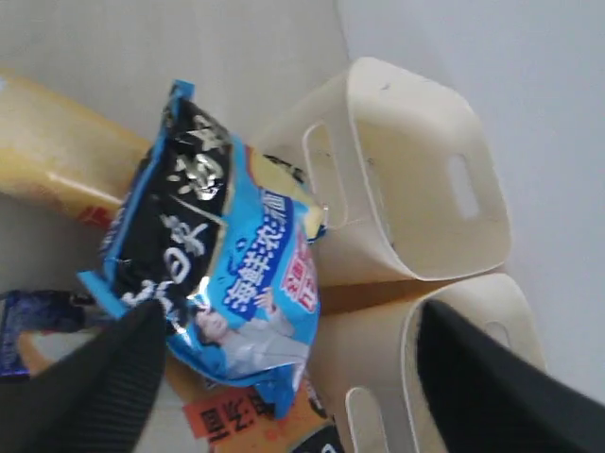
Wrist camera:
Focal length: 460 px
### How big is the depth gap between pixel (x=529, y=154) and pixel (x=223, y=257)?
0.252 metres

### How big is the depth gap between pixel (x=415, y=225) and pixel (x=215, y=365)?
0.328 metres

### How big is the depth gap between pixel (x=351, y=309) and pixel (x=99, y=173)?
0.123 metres

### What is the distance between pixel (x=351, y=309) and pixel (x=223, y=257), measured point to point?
0.186 metres

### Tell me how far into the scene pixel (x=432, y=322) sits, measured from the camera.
0.110 metres

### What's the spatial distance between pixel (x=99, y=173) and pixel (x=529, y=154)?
0.418 metres

